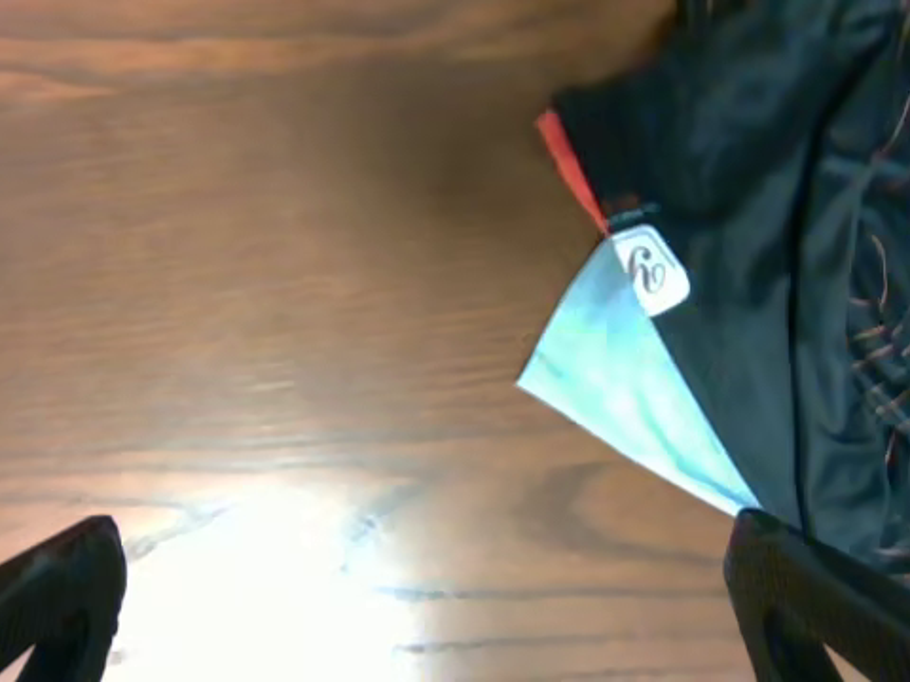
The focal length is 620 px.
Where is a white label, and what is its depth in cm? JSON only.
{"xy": [655, 268], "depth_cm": 25.1}
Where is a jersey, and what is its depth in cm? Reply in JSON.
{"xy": [800, 173], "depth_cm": 25.4}
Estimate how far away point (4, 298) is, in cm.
25.6
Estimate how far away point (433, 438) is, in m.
0.262
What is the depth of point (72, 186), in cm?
25.8
